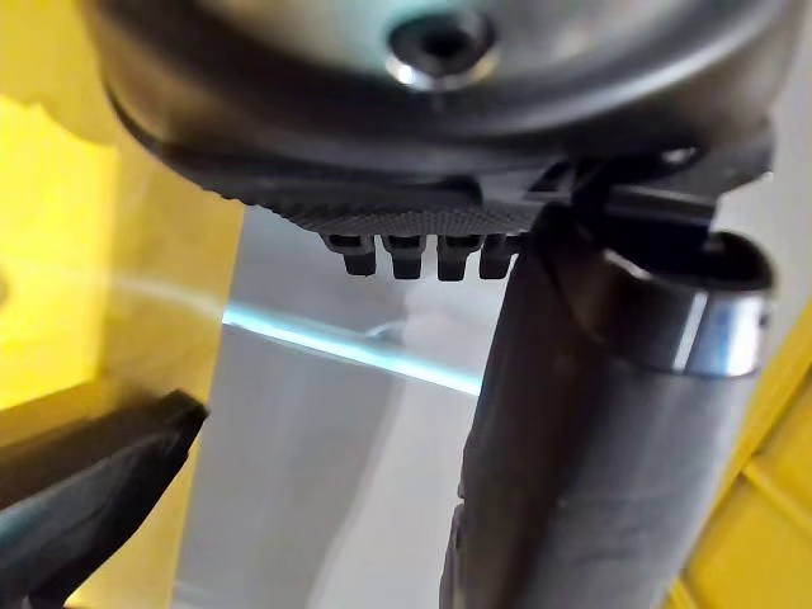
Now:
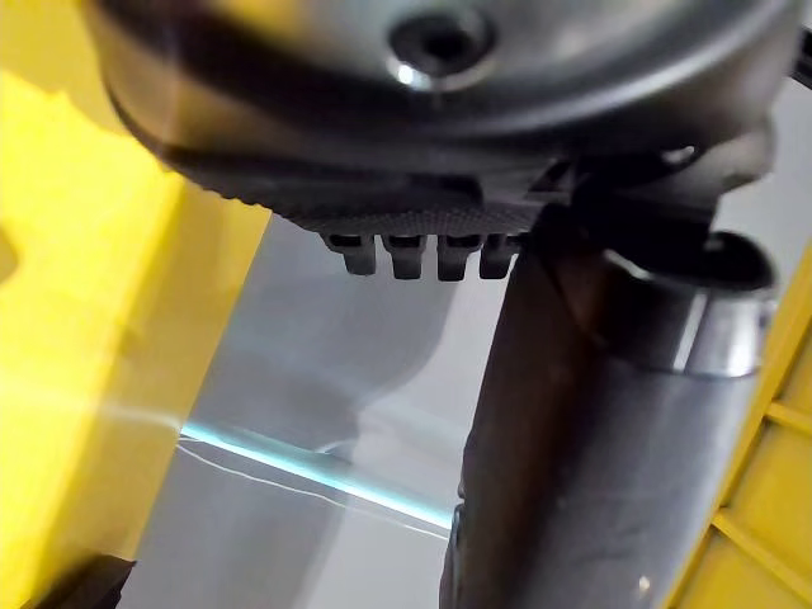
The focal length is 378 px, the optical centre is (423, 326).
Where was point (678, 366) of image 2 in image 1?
on the gripper
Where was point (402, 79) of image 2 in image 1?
moved
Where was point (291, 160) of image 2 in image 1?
on the gripper
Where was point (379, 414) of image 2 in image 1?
[428, 291]
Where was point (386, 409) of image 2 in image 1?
[435, 285]
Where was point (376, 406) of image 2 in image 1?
[424, 283]
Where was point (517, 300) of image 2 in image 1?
on the gripper
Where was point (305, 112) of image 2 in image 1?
on the gripper
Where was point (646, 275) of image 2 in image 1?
on the gripper
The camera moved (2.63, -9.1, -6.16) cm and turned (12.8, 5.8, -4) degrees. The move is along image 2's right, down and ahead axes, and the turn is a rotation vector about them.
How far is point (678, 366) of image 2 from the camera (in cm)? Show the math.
In image 1: it moves with the camera, so can't triangulate
Depth ≈ 4.2 cm
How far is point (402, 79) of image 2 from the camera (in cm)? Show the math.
In image 1: it moved, so can't triangulate
Depth ≈ 4.2 cm
